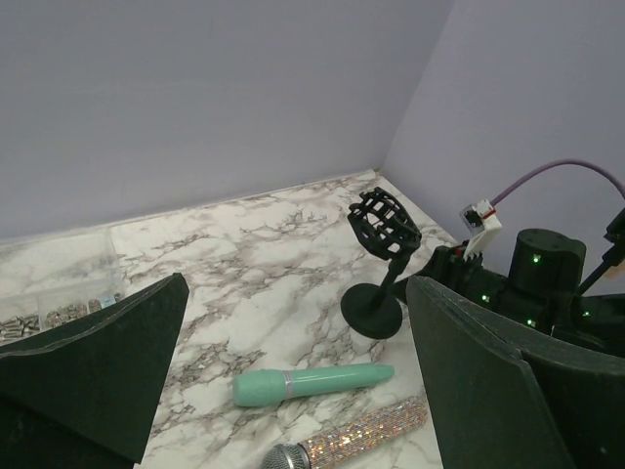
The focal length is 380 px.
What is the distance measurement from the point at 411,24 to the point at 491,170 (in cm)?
34.8

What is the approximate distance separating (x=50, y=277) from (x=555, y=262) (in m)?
0.661

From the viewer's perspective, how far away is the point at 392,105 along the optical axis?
35.77 inches

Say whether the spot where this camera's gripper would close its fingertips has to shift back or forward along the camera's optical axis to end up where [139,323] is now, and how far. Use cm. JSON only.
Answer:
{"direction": "back", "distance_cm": 4.0}

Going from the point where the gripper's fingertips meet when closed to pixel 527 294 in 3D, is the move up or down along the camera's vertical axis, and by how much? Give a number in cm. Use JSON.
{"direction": "down", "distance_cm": 4.7}

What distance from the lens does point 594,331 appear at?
0.408 meters

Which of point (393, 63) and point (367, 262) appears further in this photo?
point (393, 63)

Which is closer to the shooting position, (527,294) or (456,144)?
(527,294)

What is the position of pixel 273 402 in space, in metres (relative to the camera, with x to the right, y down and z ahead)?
(-0.052, 0.206, 0.482)

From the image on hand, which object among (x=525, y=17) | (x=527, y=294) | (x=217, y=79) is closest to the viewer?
(x=527, y=294)

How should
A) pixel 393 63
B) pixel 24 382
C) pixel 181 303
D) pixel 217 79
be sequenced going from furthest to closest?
pixel 393 63 → pixel 217 79 → pixel 181 303 → pixel 24 382

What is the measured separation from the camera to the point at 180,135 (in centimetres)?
62.9

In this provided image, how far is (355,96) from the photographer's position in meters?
0.816

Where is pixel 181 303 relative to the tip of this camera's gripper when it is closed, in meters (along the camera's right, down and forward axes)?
(-0.044, 0.006, -0.005)

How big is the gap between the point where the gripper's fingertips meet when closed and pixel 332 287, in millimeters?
540

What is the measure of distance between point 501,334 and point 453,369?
21 mm

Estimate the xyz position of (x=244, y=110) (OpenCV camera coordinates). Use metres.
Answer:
(-0.124, -0.225, 0.671)

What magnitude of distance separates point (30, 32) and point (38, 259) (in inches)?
12.22

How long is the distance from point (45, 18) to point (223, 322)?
43.5 cm

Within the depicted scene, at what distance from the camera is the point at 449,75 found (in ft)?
2.795

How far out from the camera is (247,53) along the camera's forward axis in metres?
0.602

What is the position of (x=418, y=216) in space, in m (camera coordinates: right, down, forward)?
(0.251, -0.055, 0.929)

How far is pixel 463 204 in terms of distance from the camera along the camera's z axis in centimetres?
90.7

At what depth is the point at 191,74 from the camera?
1.874 ft

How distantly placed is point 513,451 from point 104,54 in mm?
585

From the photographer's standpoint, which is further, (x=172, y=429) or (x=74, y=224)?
(x=74, y=224)

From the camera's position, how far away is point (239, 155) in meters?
0.734
